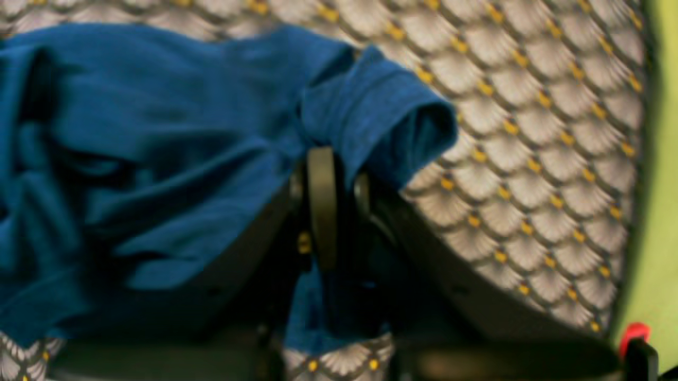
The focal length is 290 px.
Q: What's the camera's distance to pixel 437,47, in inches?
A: 6.4 in.
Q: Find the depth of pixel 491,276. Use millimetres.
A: 186 mm.
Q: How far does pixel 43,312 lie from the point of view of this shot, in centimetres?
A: 12.5 cm.
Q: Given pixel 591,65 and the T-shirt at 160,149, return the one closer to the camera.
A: The T-shirt at 160,149.
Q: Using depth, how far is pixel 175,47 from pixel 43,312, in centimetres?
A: 13.4 cm.
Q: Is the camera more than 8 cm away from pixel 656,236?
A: Yes.
